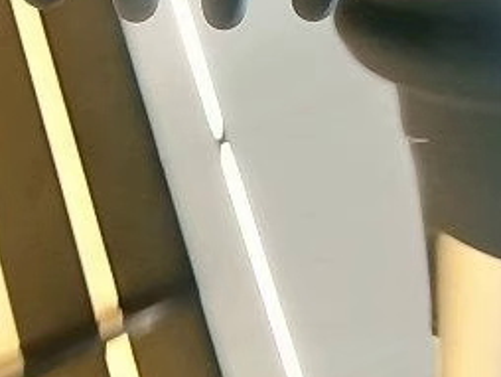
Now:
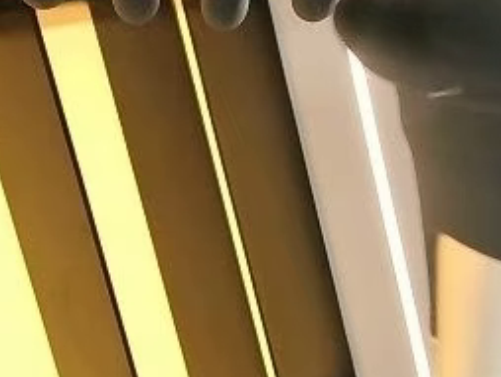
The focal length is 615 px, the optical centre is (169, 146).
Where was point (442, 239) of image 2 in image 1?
on the gripper
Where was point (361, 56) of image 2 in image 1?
on the gripper
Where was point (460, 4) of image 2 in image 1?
on the gripper
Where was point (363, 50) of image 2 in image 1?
on the gripper
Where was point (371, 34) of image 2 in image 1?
on the gripper
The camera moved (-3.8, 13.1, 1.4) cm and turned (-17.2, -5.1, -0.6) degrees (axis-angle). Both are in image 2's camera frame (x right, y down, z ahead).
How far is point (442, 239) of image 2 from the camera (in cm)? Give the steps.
Match in image 1: it moves with the camera, so can't triangulate
Estimated depth ≈ 7.4 cm
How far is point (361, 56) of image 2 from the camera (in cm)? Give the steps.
Match in image 1: it moves with the camera, so can't triangulate
Estimated depth ≈ 6.8 cm
